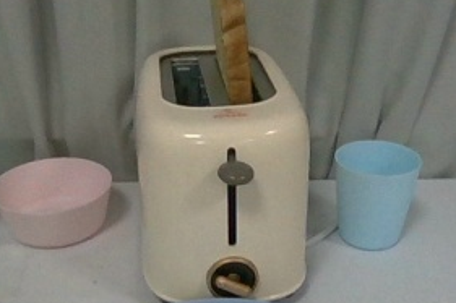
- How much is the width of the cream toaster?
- ~5.0 inches
